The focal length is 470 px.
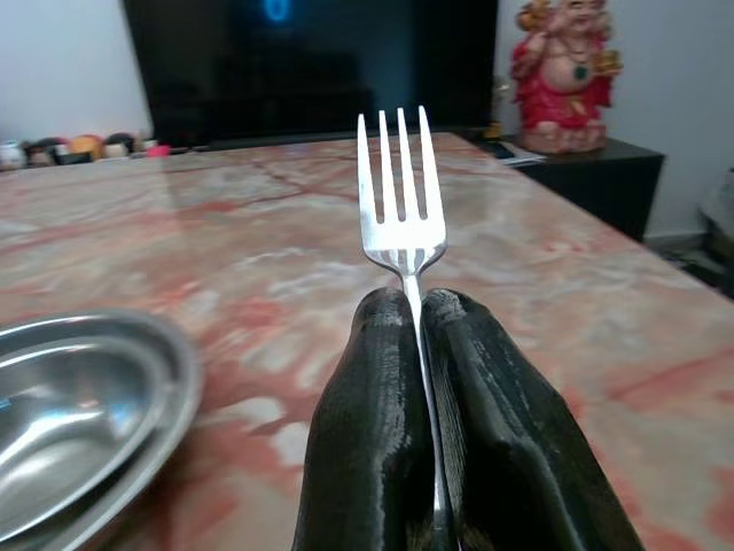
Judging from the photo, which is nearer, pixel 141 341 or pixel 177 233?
pixel 141 341

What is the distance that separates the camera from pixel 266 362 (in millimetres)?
298

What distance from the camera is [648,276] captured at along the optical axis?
375 millimetres

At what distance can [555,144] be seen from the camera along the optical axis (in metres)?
1.395

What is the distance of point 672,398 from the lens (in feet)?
0.824

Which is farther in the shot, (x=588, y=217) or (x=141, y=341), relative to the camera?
(x=588, y=217)

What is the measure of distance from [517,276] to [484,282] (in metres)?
0.031

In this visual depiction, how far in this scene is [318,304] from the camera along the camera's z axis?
1.172 feet

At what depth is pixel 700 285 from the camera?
359 millimetres

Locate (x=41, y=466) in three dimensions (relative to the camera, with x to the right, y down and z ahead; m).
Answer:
(-0.150, 0.091, 0.212)

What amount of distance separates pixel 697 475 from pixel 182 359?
9.80 inches

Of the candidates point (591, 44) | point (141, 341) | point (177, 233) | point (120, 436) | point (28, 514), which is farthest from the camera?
point (591, 44)

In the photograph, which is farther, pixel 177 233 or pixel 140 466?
pixel 177 233

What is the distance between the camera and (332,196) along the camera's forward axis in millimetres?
599

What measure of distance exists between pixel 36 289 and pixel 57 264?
0.174ft

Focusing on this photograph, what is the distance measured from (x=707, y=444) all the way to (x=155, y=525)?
261 millimetres

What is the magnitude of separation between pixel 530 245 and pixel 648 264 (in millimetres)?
99

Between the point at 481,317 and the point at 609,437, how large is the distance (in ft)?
0.647

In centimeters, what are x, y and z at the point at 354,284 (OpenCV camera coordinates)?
(-0.9, 1.1, 38.4)

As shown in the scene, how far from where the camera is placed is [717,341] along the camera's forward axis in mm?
295

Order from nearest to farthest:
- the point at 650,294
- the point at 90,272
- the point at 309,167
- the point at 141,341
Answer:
the point at 141,341 < the point at 650,294 < the point at 90,272 < the point at 309,167

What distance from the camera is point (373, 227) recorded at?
13.1cm

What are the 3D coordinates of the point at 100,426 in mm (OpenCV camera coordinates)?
(-128, 75, 221)
